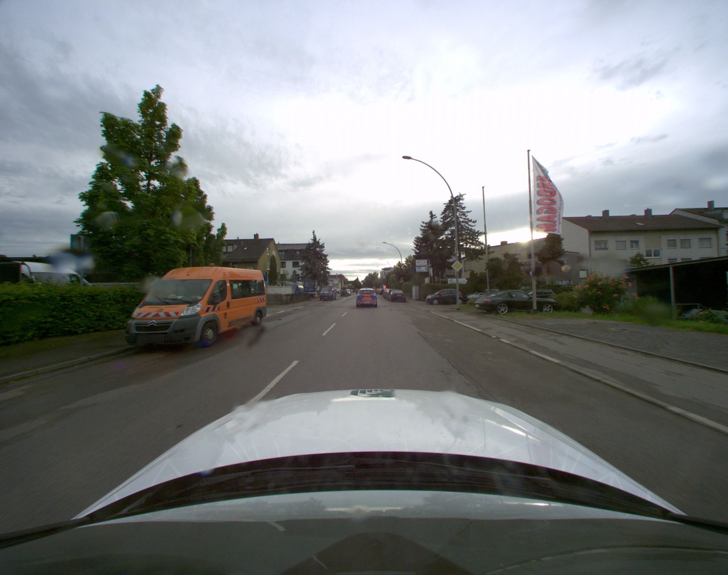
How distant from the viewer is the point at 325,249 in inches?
2122

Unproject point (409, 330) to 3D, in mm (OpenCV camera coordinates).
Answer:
(1448, 1568, 9815)

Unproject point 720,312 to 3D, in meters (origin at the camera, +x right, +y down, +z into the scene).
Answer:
(14.10, 1.04, 10.92)

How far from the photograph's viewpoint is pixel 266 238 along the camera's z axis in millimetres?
50961

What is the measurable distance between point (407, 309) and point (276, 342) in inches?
496

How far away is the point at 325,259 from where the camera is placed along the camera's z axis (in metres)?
54.0

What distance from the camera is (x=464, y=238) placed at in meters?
30.7

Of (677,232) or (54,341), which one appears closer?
(54,341)

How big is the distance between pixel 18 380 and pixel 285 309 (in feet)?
56.6

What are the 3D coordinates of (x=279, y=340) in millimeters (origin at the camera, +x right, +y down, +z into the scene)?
(-2721, 1653, 8272)

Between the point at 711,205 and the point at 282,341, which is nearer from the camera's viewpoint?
the point at 282,341

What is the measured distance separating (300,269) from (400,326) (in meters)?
43.3

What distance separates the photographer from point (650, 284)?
20.2 m

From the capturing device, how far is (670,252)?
38203mm

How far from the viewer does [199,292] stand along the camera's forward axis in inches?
319

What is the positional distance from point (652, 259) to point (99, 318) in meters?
57.3

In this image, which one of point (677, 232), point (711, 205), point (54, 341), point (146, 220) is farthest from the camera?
point (711, 205)

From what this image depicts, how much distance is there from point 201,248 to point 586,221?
49.9 metres

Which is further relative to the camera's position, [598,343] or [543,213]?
[543,213]

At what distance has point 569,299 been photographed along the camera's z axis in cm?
1501

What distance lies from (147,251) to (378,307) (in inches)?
600

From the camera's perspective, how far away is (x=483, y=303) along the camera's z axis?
14476 mm

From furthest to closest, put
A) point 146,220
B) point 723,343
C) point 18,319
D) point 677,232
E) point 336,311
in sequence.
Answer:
point 677,232
point 336,311
point 146,220
point 18,319
point 723,343
